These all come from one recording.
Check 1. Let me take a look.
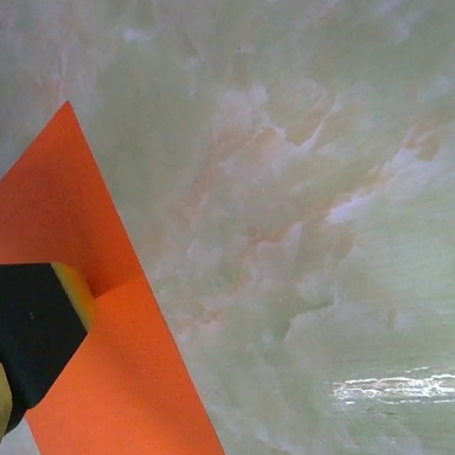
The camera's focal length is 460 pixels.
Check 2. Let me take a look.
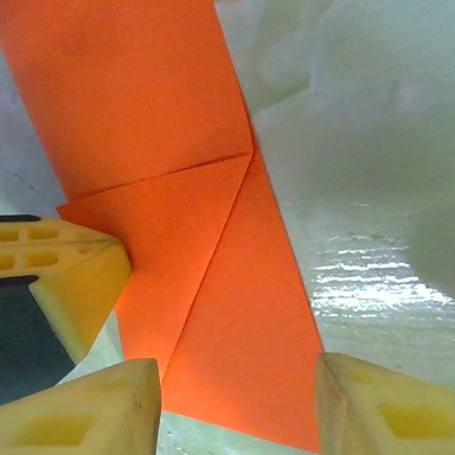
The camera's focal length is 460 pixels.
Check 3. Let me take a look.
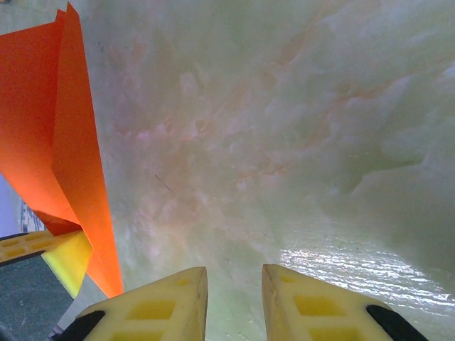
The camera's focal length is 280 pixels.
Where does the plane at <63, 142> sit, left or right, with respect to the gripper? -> Left.
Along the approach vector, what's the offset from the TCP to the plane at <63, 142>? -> 7.8 centimeters.
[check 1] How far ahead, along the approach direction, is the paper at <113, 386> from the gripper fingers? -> 11.2 centimeters.
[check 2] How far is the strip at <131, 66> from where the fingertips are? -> 9.4 centimeters.
